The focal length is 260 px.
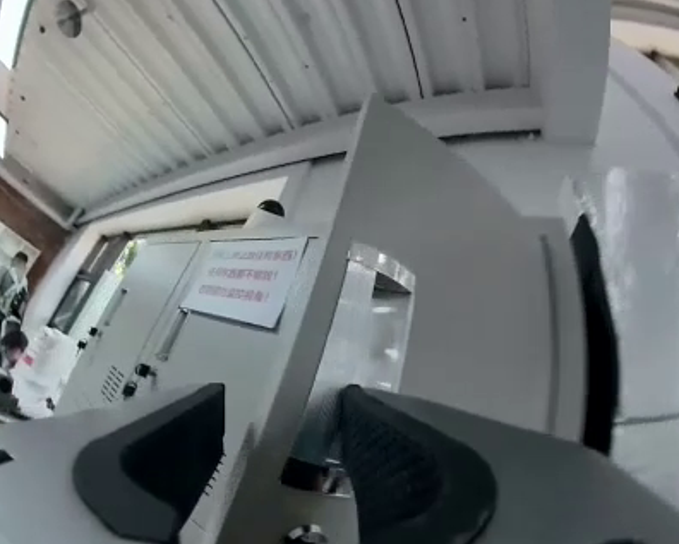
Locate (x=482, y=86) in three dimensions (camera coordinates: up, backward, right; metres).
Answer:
(0.813, -0.989, 0.687)

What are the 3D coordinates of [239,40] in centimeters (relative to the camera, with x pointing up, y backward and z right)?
(114.2, -93.6, -43.7)

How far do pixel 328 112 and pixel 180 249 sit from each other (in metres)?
1.148

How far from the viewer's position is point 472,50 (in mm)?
866

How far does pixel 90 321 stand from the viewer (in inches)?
73.31

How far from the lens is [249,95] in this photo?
122.4 cm

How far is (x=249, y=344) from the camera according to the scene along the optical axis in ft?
1.081

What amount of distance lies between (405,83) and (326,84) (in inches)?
15.25

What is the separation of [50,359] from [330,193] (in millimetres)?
1888

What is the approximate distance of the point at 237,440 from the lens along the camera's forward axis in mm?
260

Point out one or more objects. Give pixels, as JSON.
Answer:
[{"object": "door", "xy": [453, 265]}]

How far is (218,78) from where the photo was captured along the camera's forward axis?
1.119 m

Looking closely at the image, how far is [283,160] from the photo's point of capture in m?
1.363

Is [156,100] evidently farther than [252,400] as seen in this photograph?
Yes

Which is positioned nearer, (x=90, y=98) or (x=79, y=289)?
(x=90, y=98)

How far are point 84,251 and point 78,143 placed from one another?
5.864ft

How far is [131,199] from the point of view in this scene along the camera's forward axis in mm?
2066
